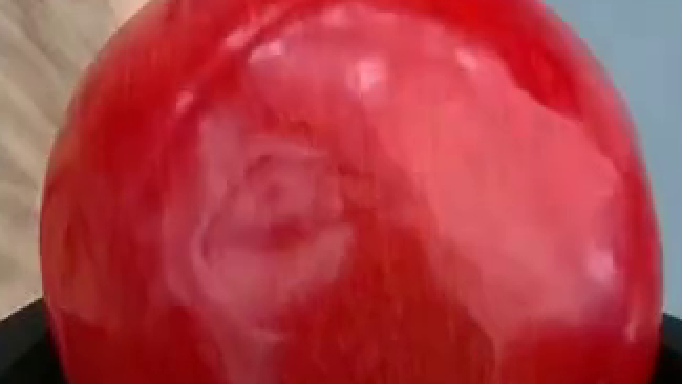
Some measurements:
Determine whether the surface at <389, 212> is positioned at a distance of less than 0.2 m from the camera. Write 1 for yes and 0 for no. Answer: 1
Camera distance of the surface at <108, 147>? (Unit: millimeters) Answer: Estimated at 70 mm.
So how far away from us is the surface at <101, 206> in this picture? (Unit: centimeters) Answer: Close to 6.9 cm.
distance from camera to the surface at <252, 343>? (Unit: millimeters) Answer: That's 67 mm.
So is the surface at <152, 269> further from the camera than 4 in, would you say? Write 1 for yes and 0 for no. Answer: 0
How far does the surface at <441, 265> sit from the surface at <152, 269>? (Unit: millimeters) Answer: That's roughly 29 mm.
